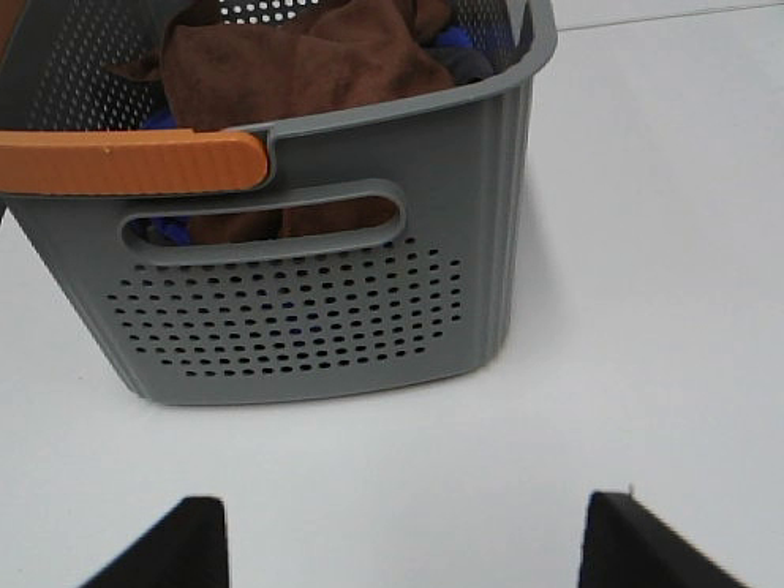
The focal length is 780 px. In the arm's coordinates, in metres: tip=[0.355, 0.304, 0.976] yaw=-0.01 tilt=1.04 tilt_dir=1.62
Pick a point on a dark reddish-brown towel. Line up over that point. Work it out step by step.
Dark reddish-brown towel: at (301, 71)
Going straight down, the gripper lands: below the image
Offset right in the image ≈ -0.060 m
Offset up in the image ≈ 0.318 m
Image right, in the arm's axes = (cos(yaw), sin(yaw)) = (cos(-0.01), sin(-0.01)) = (1.000, -0.010)
Image up, in the arm's axes = (-sin(yaw), cos(yaw)) = (0.010, 1.000)
Move = offset right · image right + offset up · image up = -0.060 · (1.000, -0.010) + 0.318 · (0.010, 1.000) = (-0.057, 0.319) m
Goal = tip + move = (0.355, 0.304) + (-0.057, 0.319) = (0.298, 0.623) m
Length of the move = √((-0.057)² + 0.319²) = 0.324 m
Lined up before moving (within 0.02 m)? 0.324 ≥ 0.02, so no
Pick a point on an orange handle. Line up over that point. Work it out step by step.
Orange handle: at (89, 160)
Going straight down, the gripper lands: below the image
Offset right in the image ≈ -0.122 m
Offset up in the image ≈ 0.189 m
Image right, in the arm's axes = (cos(yaw), sin(yaw)) = (cos(-0.01), sin(-0.01)) = (1.000, -0.010)
Image up, in the arm's axes = (-sin(yaw), cos(yaw)) = (0.010, 1.000)
Move = offset right · image right + offset up · image up = -0.122 · (1.000, -0.010) + 0.189 · (0.010, 1.000) = (-0.120, 0.190) m
Goal = tip + move = (0.355, 0.304) + (-0.120, 0.190) = (0.235, 0.494) m
Length of the move = √((-0.120)² + 0.190²) = 0.225 m
Lined up before moving (within 0.02 m)? 0.225 ≥ 0.02, so no
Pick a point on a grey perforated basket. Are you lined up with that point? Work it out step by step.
Grey perforated basket: at (312, 301)
Going straight down, the gripper lands: below the image
Offset right in the image ≈ -0.054 m
Offset up in the image ≈ 0.201 m
Image right, in the arm's axes = (cos(yaw), sin(yaw)) = (cos(-0.01), sin(-0.01)) = (1.000, -0.010)
Image up, in the arm's axes = (-sin(yaw), cos(yaw)) = (0.010, 1.000)
Move = offset right · image right + offset up · image up = -0.054 · (1.000, -0.010) + 0.201 · (0.010, 1.000) = (-0.052, 0.202) m
Goal = tip + move = (0.355, 0.304) + (-0.052, 0.202) = (0.303, 0.506) m
Length of the move = √((-0.052)² + 0.202²) = 0.209 m
Lined up (within 0.02 m)? 0.209 ≥ 0.02, so no
